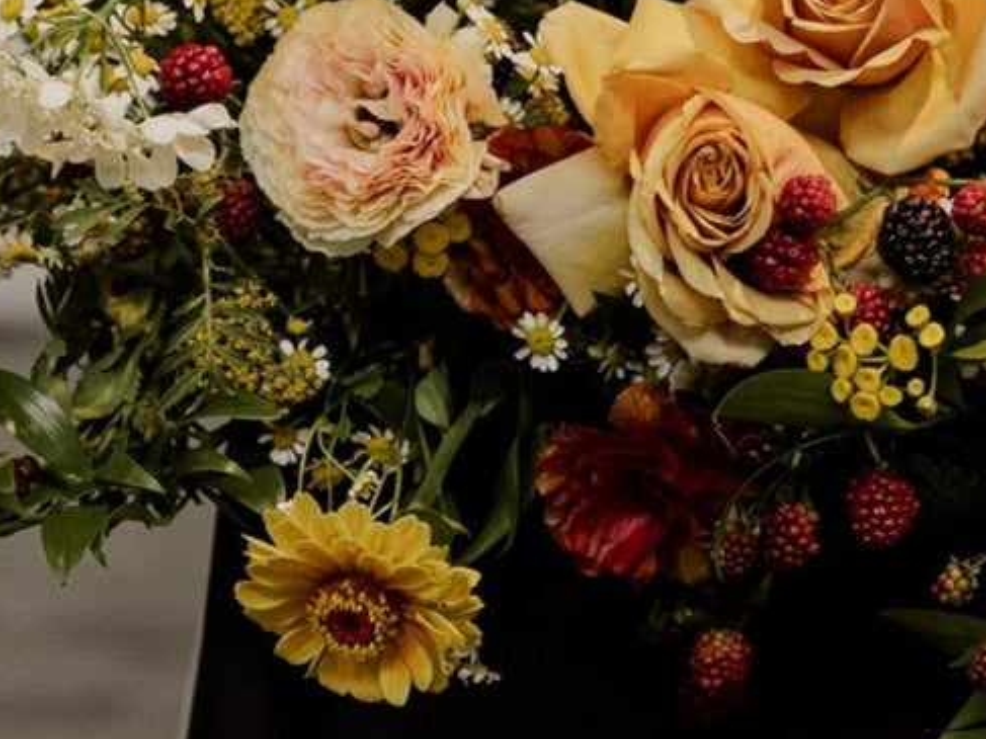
[request] Please give distance of the peach rose at pixel <673, 177> from point <537, 549>.
[reply] 5 in
[request] Camera-to-peach rose at pixel <673, 177> range?
[reply] 42 in
[request] distance camera point <537, 549>
[reply] 45 in
[request] Estimate, in the real 3D scene, the distance from point <59, 23> to point <946, 296>.
[reply] 10 in
[request] Guess how far point <820, 276> is from the lens.
[reply] 42 in
[request] distance camera point <946, 296>
[reply] 43 in
[request] What's the distance from my viewpoint to point <59, 23>?
[reply] 44 in
